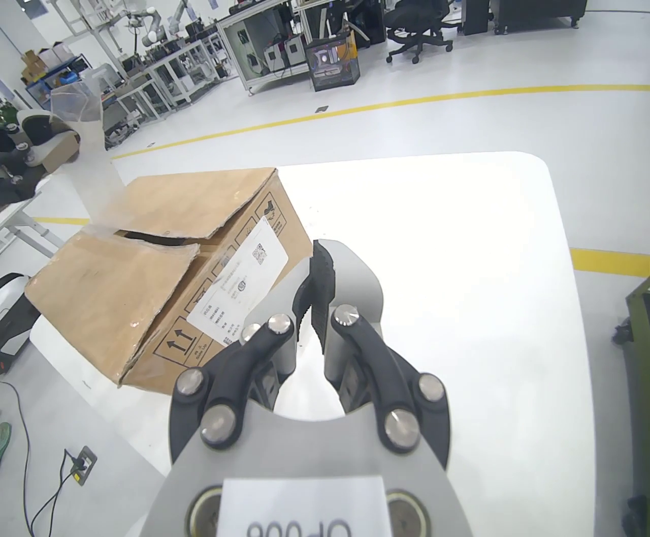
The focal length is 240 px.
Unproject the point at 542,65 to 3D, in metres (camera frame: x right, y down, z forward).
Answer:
(1.745, -1.477, 1.582)

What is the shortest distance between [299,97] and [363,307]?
3.061 m

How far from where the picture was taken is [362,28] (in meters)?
2.800

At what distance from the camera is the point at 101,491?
0.867 meters

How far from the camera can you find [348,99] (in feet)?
7.060

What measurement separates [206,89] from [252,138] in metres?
2.990

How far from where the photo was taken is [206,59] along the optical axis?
4.037 m

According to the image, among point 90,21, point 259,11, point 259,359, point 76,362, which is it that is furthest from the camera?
point 90,21

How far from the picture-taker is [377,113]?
184.1cm

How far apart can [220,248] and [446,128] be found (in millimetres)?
1768

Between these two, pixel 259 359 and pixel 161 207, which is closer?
pixel 259 359

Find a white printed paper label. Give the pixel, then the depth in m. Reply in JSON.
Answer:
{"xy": [237, 277], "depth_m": 0.246}

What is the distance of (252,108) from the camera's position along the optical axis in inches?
111.04

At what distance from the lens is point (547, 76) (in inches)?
58.24

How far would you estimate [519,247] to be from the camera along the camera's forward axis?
290mm

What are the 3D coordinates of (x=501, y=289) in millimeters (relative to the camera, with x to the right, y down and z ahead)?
(221, 31, 270)

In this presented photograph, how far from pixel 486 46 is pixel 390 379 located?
325.4 centimetres

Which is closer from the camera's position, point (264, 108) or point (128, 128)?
point (264, 108)
